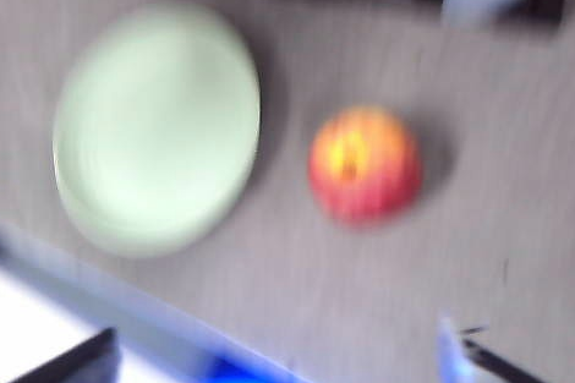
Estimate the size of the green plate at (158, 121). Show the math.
Real span ≈ 22.5 cm
Opposite edges: (156, 7), (156, 253)
Span in pixels = 253 - 7 = 246 px
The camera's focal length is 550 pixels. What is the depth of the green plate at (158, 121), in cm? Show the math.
Depth = focal length × real span / span in pixels = 550 × 22.5 / 246 = 50.3 cm
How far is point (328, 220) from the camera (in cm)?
41.0
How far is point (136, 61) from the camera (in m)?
0.488
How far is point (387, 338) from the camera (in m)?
0.381
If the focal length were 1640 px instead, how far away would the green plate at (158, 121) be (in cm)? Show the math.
Depth = focal length × real span / span in pixels = 1640 × 22.5 / 246 = 150.0 cm
